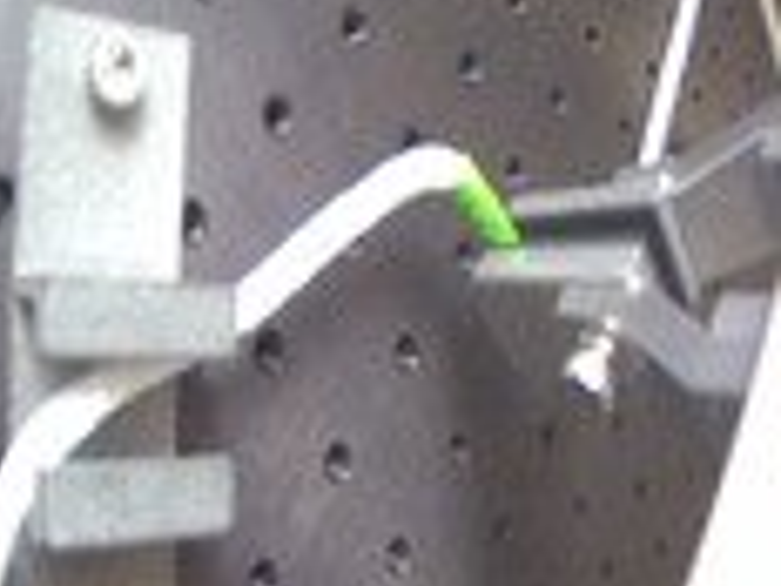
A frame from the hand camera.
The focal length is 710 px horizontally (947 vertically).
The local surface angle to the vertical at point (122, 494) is 85 deg.
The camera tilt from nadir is 39 deg.
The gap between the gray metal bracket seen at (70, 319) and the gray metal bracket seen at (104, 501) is 0.4 inches.
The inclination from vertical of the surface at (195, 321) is 88 deg.
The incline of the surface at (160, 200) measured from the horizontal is 1 deg.
